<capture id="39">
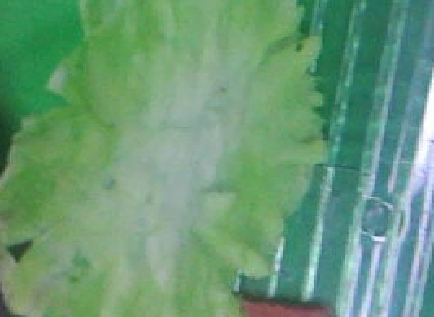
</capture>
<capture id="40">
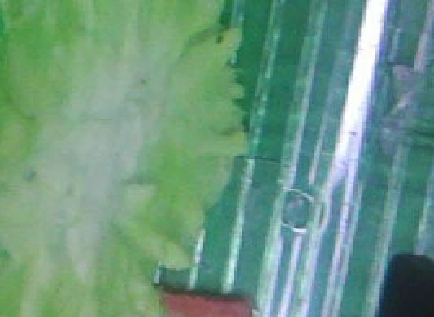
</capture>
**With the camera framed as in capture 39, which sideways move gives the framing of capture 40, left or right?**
right

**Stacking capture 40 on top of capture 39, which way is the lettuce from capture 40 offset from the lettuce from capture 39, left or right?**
left

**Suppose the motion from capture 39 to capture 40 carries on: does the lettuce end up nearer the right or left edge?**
left

